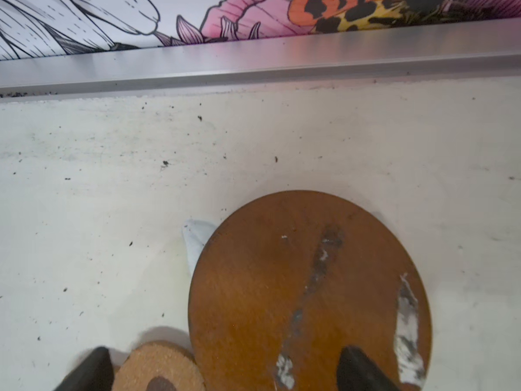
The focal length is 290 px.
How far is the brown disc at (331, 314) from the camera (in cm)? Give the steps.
Physical span ≈ 11.0 cm
Opposite edges: (188, 317), (429, 313)
Span in pixels = sqrt((429 - 188)^2 + (317 - 313)^2) = 241 px
Depth = focal length * physical span / span in pixels = 290 * 11.0 / 241 = 13.2 cm
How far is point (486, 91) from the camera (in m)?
0.150
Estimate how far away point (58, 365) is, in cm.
16.3
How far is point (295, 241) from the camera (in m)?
0.144
